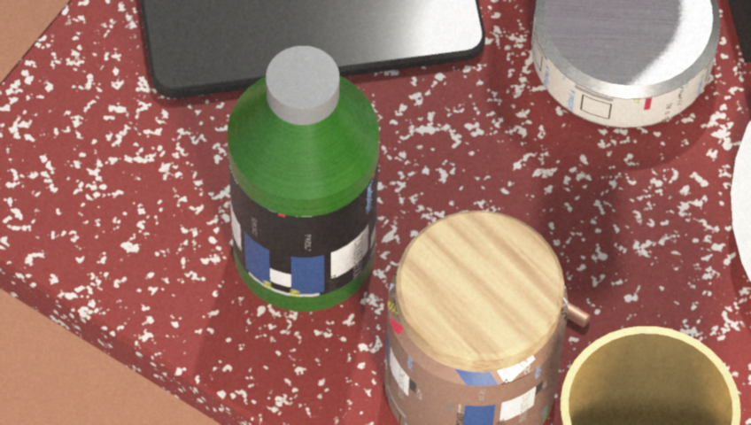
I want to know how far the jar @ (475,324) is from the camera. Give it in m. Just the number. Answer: 1.27
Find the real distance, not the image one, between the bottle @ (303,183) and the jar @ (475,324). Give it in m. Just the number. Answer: 0.09
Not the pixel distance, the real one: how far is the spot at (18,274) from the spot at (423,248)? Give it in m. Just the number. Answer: 0.21
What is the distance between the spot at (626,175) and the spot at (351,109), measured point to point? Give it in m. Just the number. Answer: 0.18
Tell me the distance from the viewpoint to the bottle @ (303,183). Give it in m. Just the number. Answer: 1.28
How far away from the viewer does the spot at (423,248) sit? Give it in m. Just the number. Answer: 1.28
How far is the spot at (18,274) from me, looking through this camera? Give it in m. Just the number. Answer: 1.39
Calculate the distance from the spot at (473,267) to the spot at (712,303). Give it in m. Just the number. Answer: 0.15
